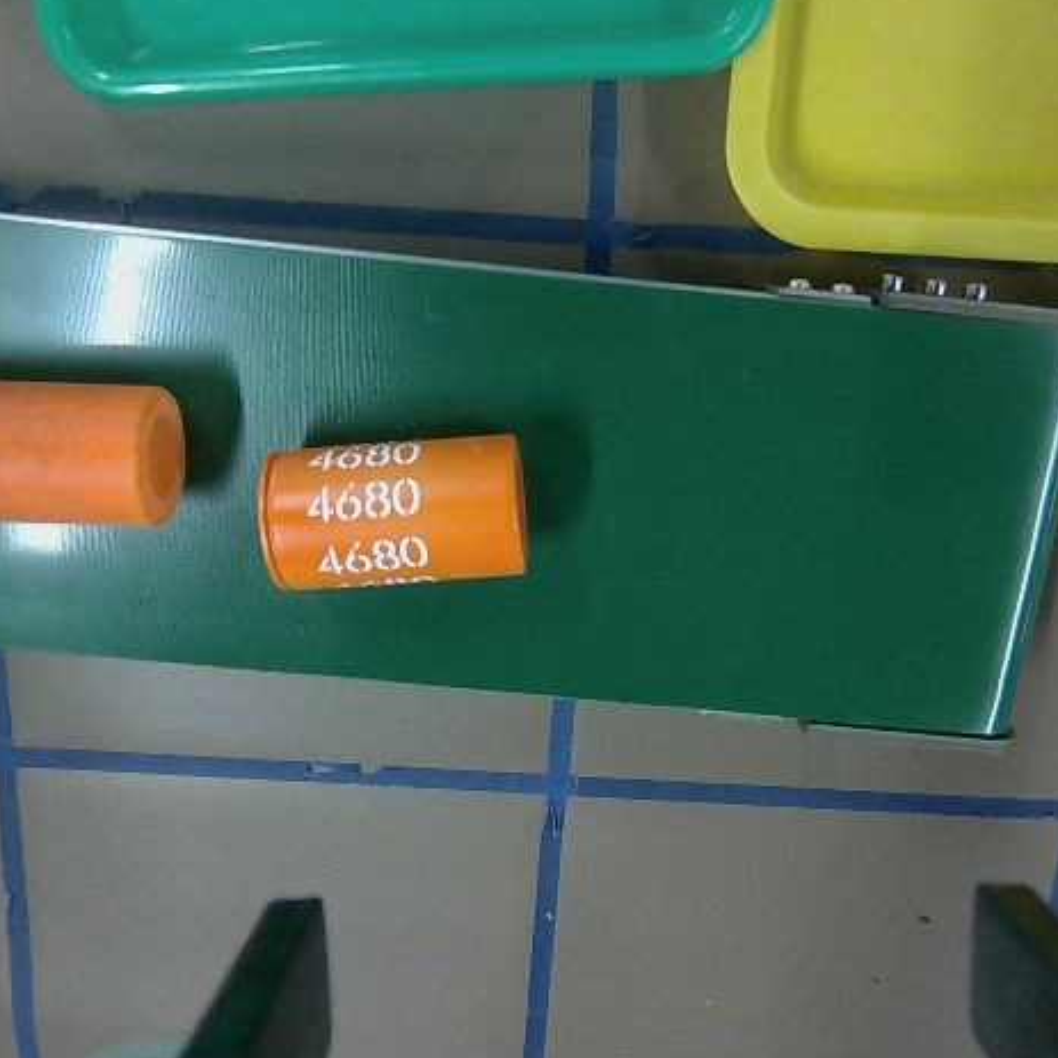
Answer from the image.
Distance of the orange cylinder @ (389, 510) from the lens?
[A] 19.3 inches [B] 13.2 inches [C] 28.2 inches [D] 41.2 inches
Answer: B
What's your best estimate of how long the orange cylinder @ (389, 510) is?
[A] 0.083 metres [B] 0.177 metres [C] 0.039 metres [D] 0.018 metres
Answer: A
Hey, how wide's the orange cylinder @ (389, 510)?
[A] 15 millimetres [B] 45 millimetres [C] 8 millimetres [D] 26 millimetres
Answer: B
